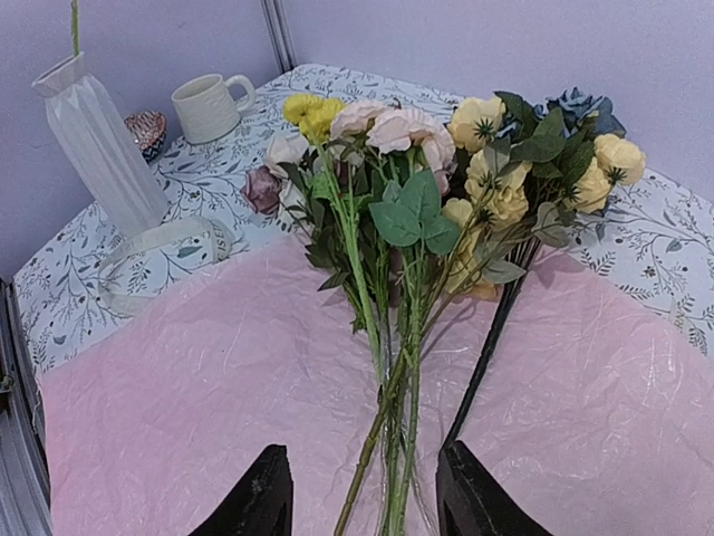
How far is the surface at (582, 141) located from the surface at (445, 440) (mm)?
283mm
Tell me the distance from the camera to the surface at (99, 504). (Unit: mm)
231mm
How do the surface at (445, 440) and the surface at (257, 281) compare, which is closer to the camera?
the surface at (445, 440)
